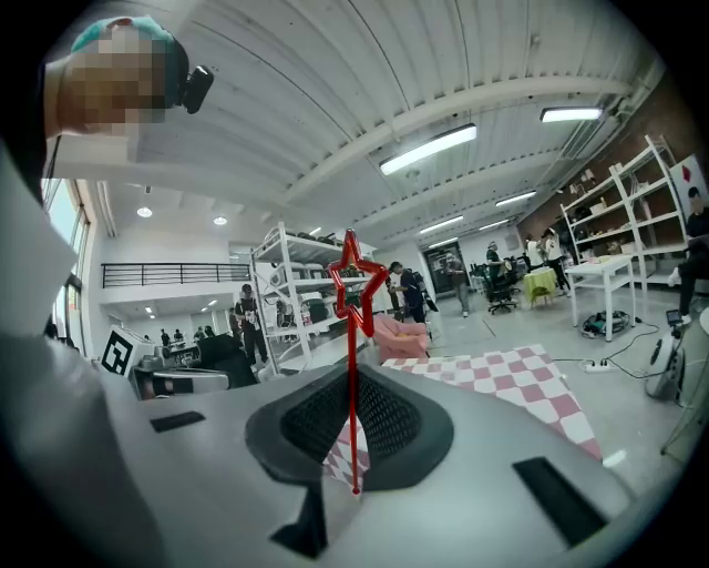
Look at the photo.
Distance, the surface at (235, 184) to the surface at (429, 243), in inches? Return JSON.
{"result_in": 214.3}
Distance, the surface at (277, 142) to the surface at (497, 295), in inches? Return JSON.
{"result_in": 192.1}
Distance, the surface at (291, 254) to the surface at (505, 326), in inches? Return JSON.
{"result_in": 141.7}
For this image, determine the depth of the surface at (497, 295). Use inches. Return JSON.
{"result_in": 124.4}
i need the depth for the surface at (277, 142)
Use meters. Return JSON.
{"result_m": 1.412}
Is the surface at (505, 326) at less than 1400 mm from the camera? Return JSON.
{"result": false}
